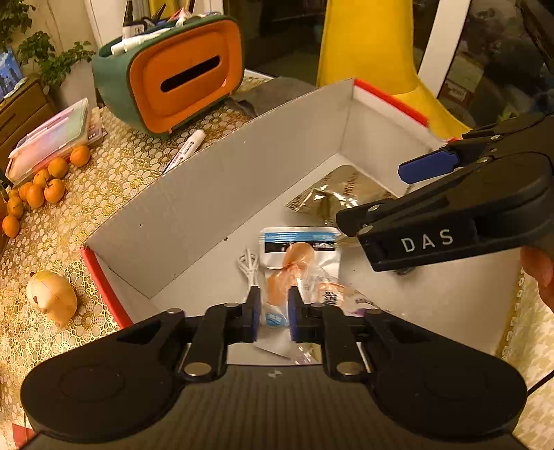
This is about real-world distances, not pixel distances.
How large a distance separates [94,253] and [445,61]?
1.01 metres

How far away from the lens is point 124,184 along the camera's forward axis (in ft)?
0.97

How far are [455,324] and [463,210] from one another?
0.21 m

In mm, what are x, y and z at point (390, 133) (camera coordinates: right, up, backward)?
(120, 101, -237)

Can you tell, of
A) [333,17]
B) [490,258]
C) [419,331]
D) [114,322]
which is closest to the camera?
[419,331]

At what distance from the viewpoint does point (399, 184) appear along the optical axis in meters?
0.27

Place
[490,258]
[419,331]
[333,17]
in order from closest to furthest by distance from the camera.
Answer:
[419,331], [490,258], [333,17]

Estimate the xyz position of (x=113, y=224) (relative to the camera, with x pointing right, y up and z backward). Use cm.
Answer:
(-9.9, 0.4, -13.8)

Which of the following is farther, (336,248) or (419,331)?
(336,248)

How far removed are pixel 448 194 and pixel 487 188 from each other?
1.6 centimetres

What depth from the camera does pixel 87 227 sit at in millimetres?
261

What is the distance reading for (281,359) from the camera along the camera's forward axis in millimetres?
195

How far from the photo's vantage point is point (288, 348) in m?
0.18

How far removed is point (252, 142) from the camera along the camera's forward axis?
0.628 ft

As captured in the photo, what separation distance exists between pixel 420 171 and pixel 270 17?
1998mm

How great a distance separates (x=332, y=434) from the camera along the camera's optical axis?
38 mm

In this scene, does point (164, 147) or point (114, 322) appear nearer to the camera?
point (114, 322)

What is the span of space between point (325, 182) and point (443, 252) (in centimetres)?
16.2

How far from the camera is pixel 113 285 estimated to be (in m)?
0.13

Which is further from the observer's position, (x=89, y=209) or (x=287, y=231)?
(x=89, y=209)

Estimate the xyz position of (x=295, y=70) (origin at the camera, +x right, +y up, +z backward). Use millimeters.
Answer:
(138, 1030, -1438)

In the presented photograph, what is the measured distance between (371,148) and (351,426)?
0.931 feet

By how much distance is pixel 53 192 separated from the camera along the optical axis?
0.27m
